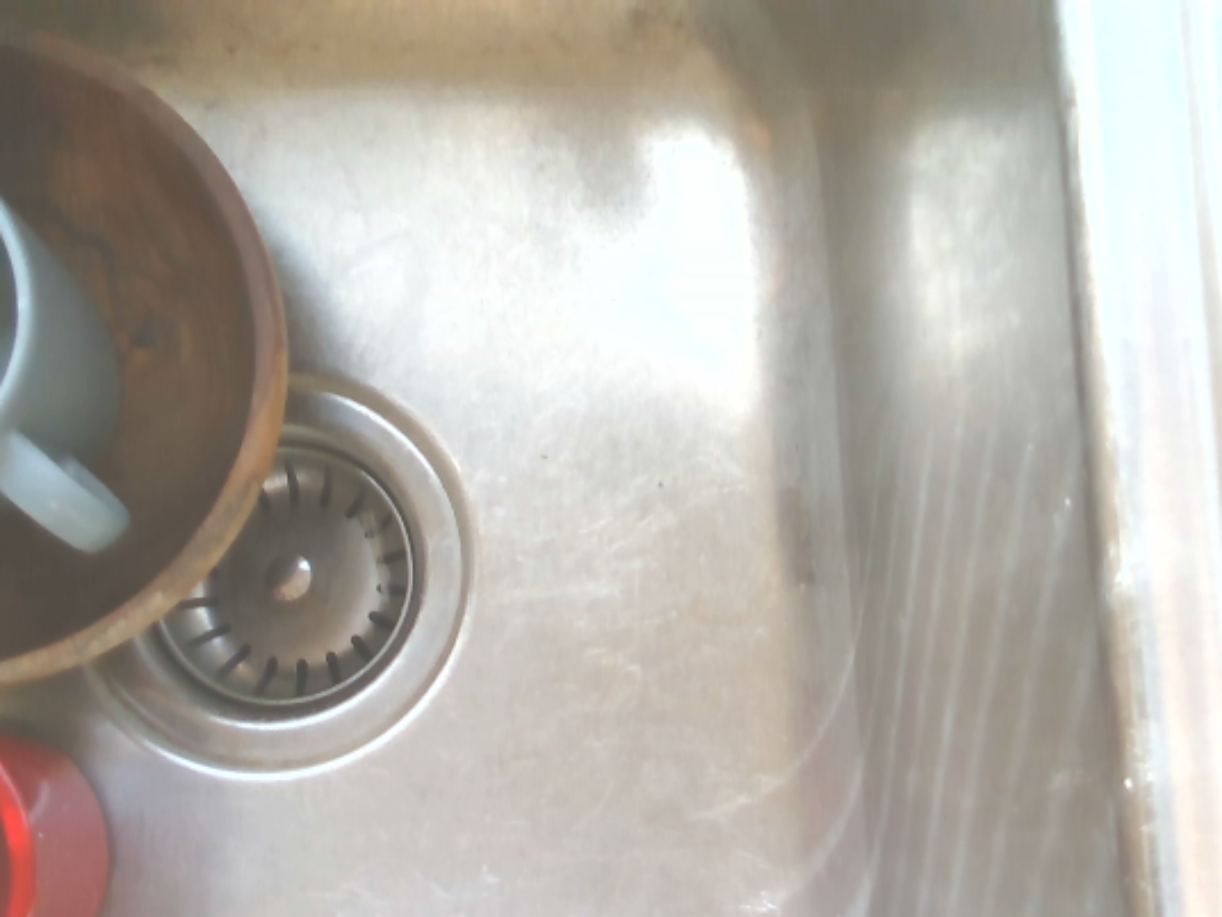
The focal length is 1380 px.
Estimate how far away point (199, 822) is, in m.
0.39
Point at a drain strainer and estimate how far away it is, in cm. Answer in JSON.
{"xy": [302, 610], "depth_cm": 39.9}
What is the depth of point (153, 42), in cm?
40.5
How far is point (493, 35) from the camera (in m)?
0.41
